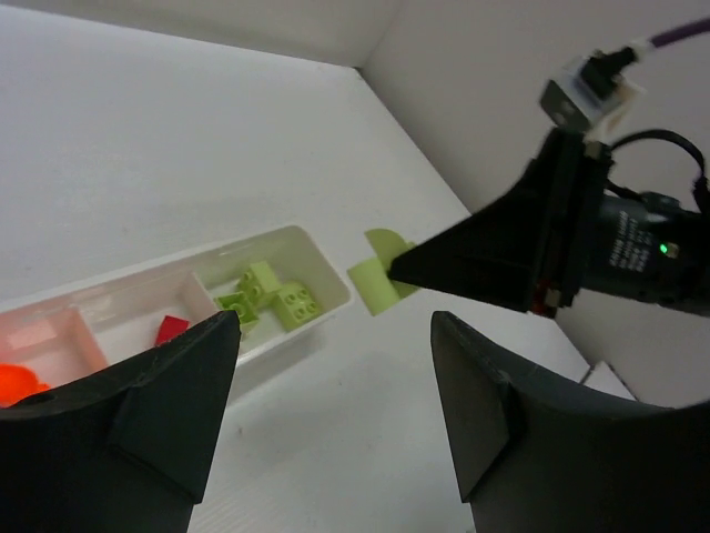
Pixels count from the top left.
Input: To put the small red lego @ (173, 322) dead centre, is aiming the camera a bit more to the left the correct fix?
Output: yes
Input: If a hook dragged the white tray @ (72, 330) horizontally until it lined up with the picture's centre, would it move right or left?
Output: right
